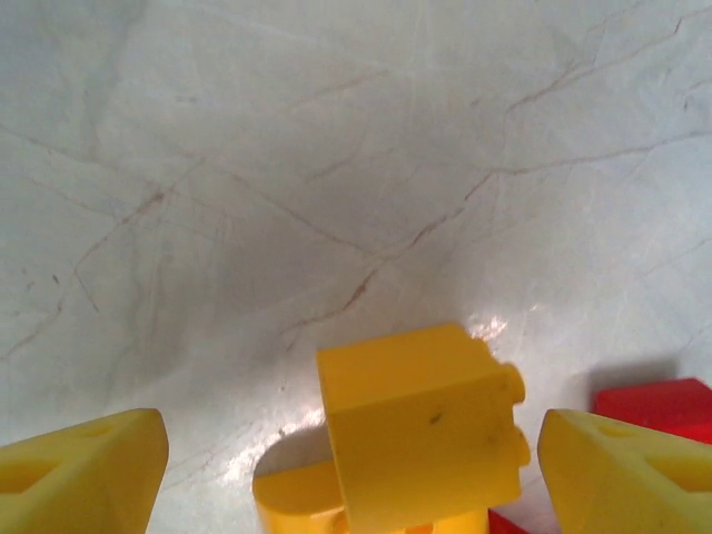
Query: Tell me how far the end effector's fingertips are from the yellow brick at pixel (423, 434). (Unit: cm)
Result: about 1.5 cm
